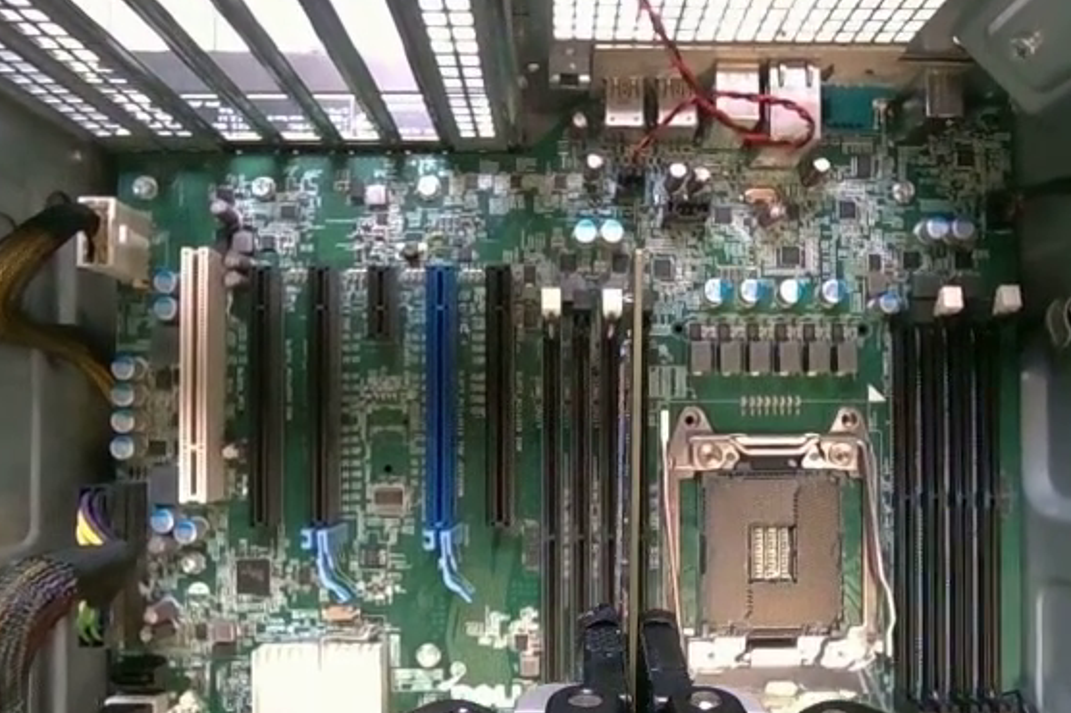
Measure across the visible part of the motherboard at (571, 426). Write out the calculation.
Actual size ≈ 32.1 cm
Edge pixels: (116, 463), (1016, 391)
Apparent size = √((1016 − 116)² + (463 − 391)²) = 903 px
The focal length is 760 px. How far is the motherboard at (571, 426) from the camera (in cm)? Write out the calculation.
Depth = focal length × actual size / apparent size = 760 × 32.1 / 903 = 27.0 cm
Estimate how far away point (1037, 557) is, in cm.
26.4
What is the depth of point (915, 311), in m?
0.252
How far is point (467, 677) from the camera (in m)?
0.266
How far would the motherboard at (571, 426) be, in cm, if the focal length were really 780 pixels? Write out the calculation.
Depth = focal length × actual size / apparent size = 780 × 32.1 / 903 = 27.7 cm
